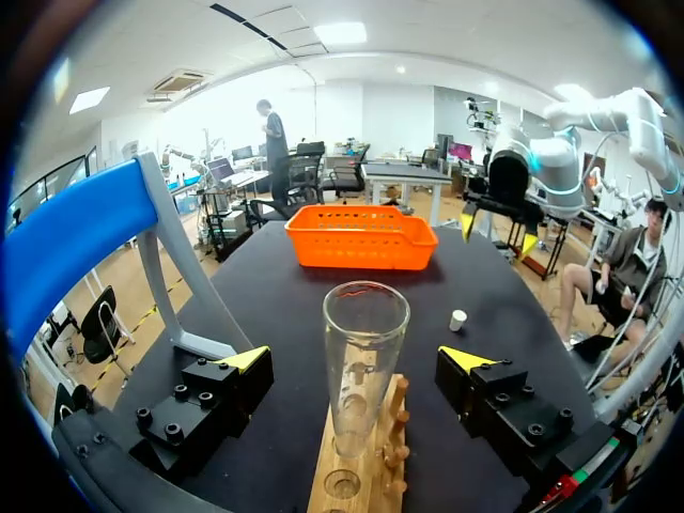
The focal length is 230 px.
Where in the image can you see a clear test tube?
[366, 358]

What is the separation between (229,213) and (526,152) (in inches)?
107.72

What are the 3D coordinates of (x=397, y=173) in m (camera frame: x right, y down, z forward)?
(0.342, -0.727, 1.633)

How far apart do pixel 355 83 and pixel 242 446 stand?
5475 mm

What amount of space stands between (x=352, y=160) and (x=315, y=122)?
1.90 meters

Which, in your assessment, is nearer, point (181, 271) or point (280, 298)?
point (181, 271)

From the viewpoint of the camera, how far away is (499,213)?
1.031 feet

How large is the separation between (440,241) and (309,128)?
4.92 meters

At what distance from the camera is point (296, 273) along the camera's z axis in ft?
1.46

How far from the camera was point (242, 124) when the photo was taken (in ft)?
14.30

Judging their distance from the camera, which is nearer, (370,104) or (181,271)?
(181,271)

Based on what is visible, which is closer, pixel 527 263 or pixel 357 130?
pixel 527 263

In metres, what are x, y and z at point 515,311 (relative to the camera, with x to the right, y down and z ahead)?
(0.298, 0.081, 0.332)

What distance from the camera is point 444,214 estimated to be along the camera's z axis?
3.21 metres

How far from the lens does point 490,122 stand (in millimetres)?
1599

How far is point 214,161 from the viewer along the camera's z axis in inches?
66.00

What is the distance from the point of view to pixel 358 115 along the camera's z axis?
4.12 meters

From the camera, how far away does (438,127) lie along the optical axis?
4184 mm
